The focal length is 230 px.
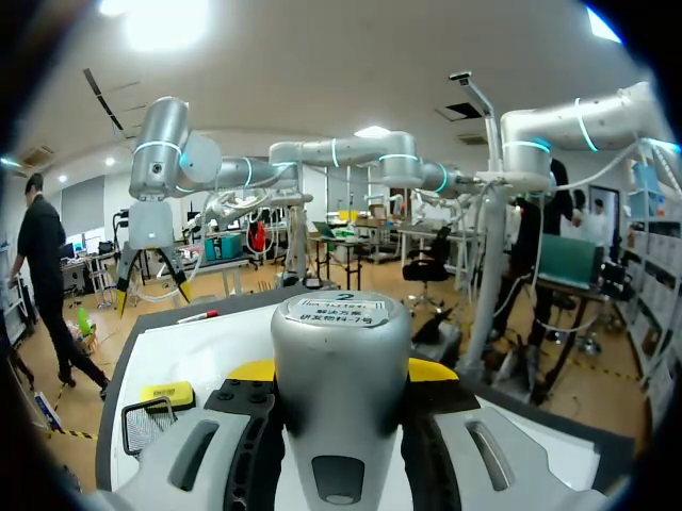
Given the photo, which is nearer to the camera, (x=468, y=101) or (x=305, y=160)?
(x=305, y=160)

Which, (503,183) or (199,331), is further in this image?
(503,183)

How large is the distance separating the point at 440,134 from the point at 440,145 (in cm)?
64.3

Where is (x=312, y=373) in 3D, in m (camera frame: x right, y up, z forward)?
(-0.010, -0.034, 0.063)

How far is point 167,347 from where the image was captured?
1.318 ft

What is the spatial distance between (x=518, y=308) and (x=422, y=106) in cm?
301.4

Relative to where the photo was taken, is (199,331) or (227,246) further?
(227,246)

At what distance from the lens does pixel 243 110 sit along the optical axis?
249.4cm

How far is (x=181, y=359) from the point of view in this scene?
0.373m

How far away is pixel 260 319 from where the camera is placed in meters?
0.594

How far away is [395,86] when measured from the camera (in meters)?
2.082

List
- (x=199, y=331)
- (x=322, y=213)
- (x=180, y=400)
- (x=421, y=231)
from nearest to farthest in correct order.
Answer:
(x=180, y=400), (x=199, y=331), (x=421, y=231), (x=322, y=213)

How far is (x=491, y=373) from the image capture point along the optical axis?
3.007ft

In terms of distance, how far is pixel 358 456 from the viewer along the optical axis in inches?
2.49

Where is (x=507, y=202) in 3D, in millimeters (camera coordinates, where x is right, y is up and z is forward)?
(705, 267, 779)

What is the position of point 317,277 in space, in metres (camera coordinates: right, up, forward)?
(-0.330, -0.153, 2.499)

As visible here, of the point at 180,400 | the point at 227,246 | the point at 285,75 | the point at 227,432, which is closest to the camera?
the point at 227,432

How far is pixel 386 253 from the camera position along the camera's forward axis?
4.594 meters

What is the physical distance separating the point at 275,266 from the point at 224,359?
4.009m

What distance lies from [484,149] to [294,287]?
186.00 inches

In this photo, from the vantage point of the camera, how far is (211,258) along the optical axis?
143.8 cm

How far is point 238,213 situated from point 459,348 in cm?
178.2

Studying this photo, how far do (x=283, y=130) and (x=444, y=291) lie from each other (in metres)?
3.871
